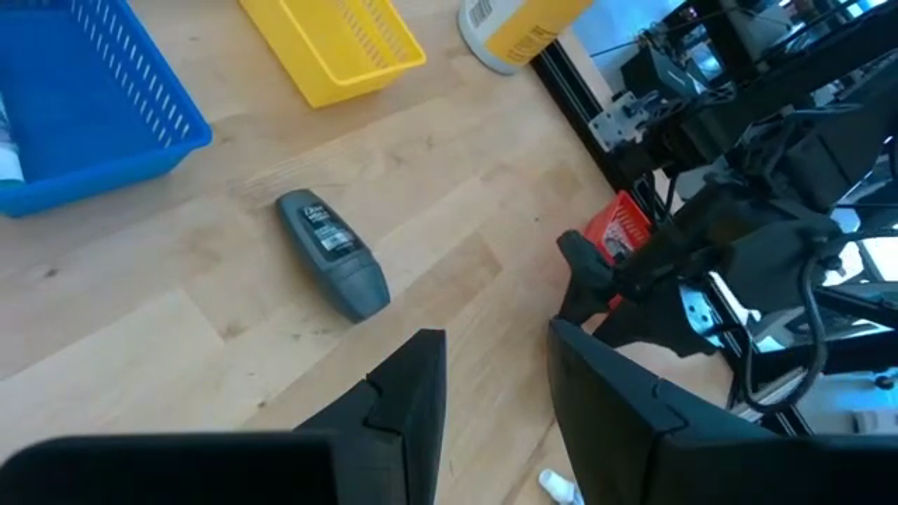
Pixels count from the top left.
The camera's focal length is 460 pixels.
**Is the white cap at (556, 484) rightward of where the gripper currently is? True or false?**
true

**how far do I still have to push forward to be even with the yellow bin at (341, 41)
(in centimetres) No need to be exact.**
about 38 cm

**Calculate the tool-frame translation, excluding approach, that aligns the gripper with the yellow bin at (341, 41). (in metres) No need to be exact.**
0.12 m left, 0.10 m up

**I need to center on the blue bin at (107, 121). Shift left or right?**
left

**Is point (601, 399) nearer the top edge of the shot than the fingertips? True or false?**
false

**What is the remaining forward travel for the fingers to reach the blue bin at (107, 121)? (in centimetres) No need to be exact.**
about 21 cm

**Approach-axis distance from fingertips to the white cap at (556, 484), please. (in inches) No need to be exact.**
about 8 in

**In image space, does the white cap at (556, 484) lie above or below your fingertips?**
below

